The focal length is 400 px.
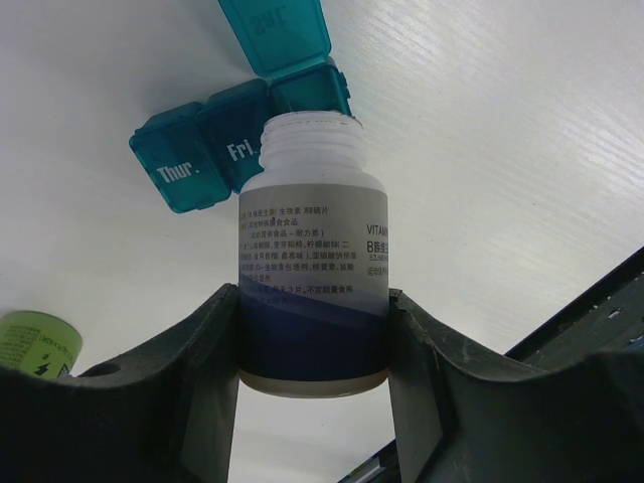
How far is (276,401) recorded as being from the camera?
1.040 ft

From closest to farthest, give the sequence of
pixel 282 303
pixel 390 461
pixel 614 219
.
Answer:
pixel 282 303
pixel 614 219
pixel 390 461

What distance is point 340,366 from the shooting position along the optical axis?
109 millimetres

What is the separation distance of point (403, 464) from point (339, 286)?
0.053m

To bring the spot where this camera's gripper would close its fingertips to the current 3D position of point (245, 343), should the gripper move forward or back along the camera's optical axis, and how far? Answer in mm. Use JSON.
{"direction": "back", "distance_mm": 31}

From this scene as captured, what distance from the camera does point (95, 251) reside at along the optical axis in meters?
0.212

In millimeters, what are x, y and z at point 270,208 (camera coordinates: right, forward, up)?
(-15, 115, 10)

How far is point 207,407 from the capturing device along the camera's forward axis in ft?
0.307

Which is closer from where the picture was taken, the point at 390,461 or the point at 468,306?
the point at 468,306

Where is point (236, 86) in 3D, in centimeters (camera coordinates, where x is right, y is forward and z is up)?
(-3.5, 16.0, 6.4)

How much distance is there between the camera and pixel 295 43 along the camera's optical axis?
5.14 inches

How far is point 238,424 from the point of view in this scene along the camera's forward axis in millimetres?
336

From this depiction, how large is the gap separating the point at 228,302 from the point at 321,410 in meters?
0.243

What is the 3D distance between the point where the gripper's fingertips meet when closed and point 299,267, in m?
0.041

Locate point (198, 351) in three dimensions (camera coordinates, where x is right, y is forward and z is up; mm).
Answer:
(-28, 88, -24)

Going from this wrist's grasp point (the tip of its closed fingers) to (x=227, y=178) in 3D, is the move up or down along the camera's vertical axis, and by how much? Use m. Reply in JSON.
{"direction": "up", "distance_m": 0.045}

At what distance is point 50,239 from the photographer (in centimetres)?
20.6

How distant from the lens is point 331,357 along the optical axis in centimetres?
10.9

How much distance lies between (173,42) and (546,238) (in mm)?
212

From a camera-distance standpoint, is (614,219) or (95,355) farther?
(95,355)

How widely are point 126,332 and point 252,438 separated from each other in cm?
16.7

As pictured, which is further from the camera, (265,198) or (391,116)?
(391,116)

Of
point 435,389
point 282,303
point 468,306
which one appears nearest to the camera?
point 435,389

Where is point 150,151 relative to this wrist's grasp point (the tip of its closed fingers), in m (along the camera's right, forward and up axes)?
(-0.065, 0.006, 0.055)

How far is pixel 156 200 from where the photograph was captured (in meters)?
0.195

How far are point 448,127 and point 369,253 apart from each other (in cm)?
9.4

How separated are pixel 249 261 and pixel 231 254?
103 millimetres
